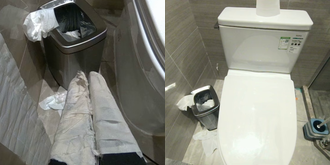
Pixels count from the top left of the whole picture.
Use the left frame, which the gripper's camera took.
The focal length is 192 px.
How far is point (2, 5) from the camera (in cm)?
41.6
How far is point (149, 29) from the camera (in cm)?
41.1
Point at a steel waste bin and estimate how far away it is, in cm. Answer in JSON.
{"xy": [72, 44], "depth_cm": 58.6}
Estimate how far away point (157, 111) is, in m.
0.494
